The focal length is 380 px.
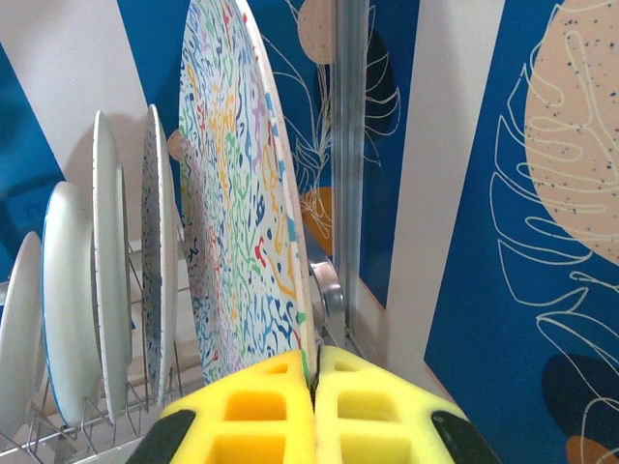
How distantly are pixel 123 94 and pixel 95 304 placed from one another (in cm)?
30.1

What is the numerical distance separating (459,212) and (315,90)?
273 millimetres

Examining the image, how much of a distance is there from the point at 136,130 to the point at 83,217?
0.243 m

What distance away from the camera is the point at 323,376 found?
0.075 metres

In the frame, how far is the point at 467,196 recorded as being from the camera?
40.2 cm

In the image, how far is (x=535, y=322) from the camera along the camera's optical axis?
0.358m

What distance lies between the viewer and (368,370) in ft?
0.255

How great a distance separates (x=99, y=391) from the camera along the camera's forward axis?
11.01 inches

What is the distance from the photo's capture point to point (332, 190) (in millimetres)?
656

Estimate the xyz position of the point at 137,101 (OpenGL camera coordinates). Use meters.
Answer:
(-0.211, 0.163, -0.470)

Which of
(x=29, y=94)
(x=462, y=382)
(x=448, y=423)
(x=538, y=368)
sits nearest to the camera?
(x=448, y=423)

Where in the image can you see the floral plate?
(237,193)

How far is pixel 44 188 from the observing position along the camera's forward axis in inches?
19.04

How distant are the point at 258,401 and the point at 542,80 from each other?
1.080ft

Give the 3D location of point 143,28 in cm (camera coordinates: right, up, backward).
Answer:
(-18.8, 23.4, -43.2)

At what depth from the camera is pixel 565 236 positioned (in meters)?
0.308

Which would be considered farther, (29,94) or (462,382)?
(462,382)

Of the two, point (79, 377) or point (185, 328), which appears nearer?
point (79, 377)
